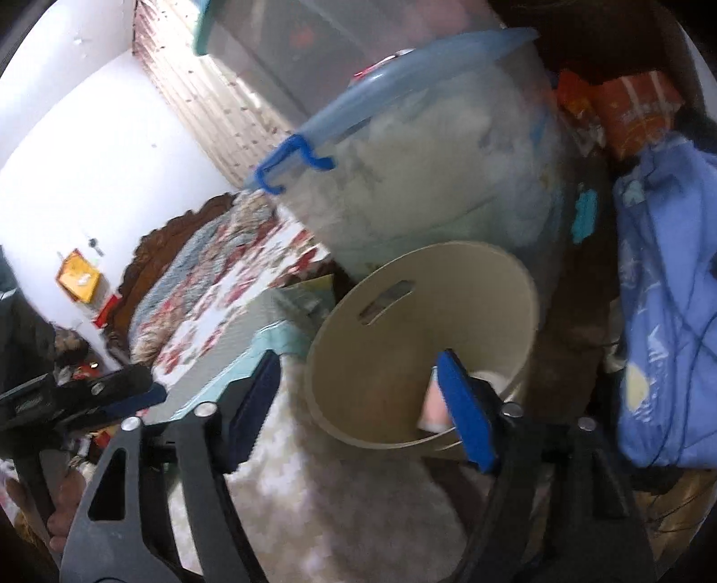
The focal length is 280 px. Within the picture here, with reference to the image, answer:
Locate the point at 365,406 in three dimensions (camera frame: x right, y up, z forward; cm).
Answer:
(0.8, -12.4, 28.3)

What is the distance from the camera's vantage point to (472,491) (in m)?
0.25

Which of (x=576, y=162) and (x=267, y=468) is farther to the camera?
(x=576, y=162)

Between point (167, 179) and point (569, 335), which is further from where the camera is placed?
point (167, 179)

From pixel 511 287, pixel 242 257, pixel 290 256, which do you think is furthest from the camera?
pixel 242 257

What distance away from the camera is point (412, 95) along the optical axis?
0.17m

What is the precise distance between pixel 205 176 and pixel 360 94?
2.50 m

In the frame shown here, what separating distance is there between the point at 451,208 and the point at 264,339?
287mm

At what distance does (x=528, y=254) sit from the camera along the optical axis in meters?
0.27

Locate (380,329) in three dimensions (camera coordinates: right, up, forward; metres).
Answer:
(0.026, -0.047, 0.336)

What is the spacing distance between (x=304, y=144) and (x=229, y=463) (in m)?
0.26

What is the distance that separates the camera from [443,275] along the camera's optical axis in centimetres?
29.3

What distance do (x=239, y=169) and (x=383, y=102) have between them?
2160mm

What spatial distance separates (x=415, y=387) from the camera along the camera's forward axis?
337mm

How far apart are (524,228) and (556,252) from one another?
0.500 ft

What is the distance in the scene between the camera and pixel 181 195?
197.5cm

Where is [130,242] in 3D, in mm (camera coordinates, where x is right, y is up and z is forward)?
(-1936, 413, 1745)

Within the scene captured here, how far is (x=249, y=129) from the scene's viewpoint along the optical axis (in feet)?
4.47

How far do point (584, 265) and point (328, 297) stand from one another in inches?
20.04

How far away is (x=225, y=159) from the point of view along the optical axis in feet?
6.40

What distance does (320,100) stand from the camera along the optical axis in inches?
12.12

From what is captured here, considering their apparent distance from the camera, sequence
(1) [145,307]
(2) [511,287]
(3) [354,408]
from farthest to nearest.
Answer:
1. (1) [145,307]
2. (3) [354,408]
3. (2) [511,287]

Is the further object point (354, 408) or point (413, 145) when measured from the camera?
point (354, 408)
